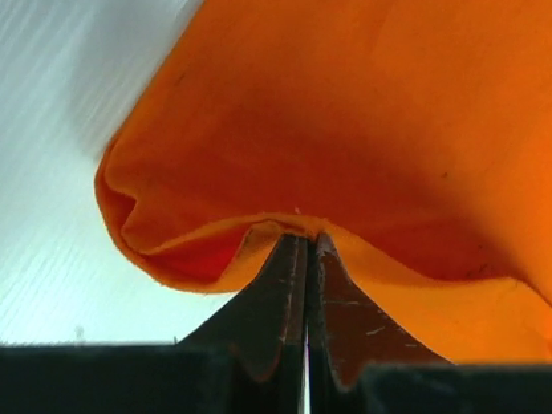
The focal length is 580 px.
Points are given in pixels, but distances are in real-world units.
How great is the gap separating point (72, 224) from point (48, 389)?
19.5cm

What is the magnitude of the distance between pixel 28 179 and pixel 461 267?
230 millimetres

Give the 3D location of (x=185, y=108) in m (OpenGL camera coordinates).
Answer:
(-0.032, 0.035, -0.203)

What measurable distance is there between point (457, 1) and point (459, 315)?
180mm

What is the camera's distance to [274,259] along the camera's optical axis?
0.395 ft

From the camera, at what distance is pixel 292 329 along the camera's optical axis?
8.6 cm

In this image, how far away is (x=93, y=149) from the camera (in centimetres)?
20.1

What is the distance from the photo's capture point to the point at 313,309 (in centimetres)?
9.6

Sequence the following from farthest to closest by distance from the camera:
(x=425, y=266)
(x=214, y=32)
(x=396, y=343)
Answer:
(x=425, y=266)
(x=214, y=32)
(x=396, y=343)

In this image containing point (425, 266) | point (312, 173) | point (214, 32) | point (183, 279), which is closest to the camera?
point (214, 32)

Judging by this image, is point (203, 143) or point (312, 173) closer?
point (203, 143)

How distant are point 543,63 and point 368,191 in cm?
9.9

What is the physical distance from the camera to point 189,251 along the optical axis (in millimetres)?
199

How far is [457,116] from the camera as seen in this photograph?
0.830 feet

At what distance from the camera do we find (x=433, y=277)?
0.306 meters

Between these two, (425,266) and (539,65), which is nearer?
(539,65)

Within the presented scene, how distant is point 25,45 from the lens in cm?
17.2

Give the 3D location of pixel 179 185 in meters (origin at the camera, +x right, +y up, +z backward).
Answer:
(-0.036, 0.009, -0.218)

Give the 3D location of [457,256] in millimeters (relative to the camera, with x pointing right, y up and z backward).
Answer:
(101, -27, -316)

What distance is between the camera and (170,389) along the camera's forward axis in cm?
3.3

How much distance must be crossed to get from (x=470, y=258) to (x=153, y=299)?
0.579 feet

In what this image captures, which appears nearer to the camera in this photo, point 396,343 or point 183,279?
point 396,343

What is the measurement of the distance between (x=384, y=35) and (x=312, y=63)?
3.0 centimetres
